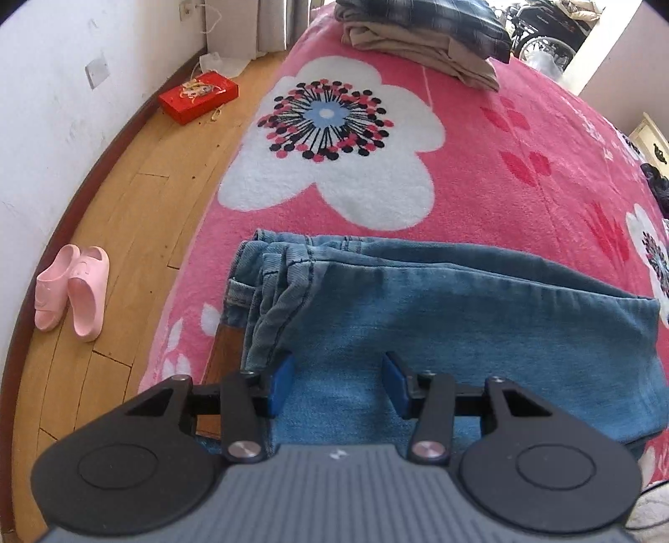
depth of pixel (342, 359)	5.9 inches
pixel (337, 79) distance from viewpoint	12.1 inches
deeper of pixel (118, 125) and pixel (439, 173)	pixel (118, 125)
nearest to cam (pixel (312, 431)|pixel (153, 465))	pixel (153, 465)
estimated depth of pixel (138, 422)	2.5 inches
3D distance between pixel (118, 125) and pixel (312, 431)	44.3 inches
